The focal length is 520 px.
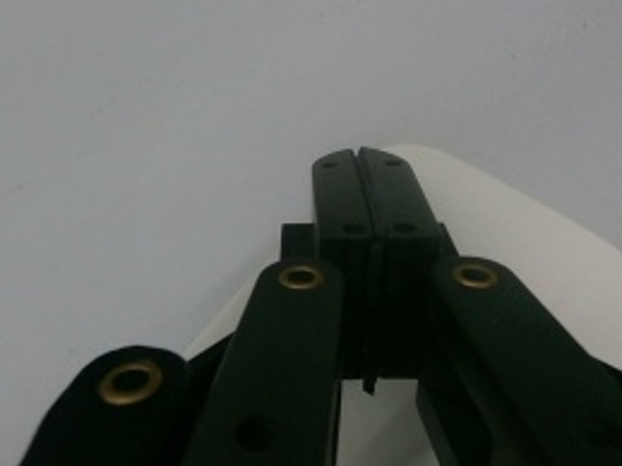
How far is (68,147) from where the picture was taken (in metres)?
0.174

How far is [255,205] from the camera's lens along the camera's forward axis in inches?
6.05

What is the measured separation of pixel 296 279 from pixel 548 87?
12.2cm

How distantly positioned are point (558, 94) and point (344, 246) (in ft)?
0.364

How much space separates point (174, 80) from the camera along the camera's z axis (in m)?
0.182

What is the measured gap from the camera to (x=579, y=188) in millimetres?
142

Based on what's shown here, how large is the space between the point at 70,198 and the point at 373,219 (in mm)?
114

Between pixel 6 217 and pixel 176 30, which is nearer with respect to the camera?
pixel 6 217

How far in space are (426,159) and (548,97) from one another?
0.226 ft

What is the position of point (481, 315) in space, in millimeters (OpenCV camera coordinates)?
(23, 11, 69)

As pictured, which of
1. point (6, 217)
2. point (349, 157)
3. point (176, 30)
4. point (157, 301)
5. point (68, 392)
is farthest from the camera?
point (176, 30)

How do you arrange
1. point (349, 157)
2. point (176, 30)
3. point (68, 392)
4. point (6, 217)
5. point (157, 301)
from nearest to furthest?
point (68, 392)
point (349, 157)
point (157, 301)
point (6, 217)
point (176, 30)

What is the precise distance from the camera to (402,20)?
0.180 m

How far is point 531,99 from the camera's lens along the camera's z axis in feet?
0.518

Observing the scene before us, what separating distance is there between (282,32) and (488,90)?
7.5 cm

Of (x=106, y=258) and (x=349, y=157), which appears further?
(x=106, y=258)

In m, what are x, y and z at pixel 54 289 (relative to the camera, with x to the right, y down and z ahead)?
(-0.073, 0.016, 0.149)

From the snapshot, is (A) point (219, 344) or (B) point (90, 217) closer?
(A) point (219, 344)

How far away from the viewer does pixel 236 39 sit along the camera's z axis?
0.187 meters

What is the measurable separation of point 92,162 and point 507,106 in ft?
0.435

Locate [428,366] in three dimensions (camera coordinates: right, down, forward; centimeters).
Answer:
(1.9, 2.1, 8.3)

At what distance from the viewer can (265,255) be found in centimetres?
14.5

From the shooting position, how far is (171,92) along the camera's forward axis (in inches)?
7.06
